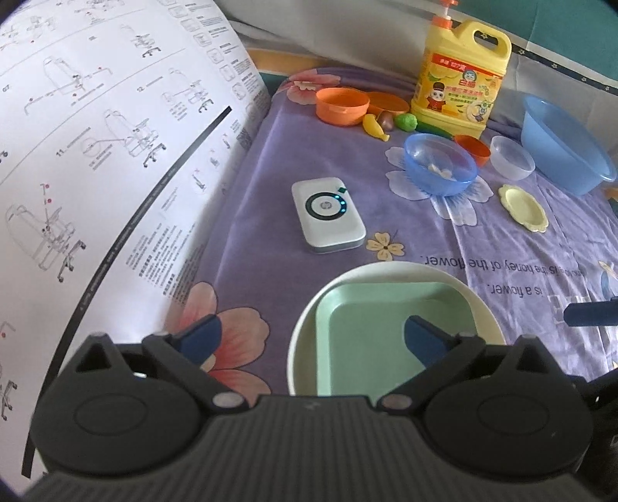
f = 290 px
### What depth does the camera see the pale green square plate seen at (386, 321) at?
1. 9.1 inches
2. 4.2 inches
1

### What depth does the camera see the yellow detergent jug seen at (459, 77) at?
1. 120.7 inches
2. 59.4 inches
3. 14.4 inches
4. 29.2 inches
3

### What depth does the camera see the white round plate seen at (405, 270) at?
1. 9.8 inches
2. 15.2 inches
1

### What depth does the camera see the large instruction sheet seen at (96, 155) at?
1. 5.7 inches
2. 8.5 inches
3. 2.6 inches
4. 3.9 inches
2

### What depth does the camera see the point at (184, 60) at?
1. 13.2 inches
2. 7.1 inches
1

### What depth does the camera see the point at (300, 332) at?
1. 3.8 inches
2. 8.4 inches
2

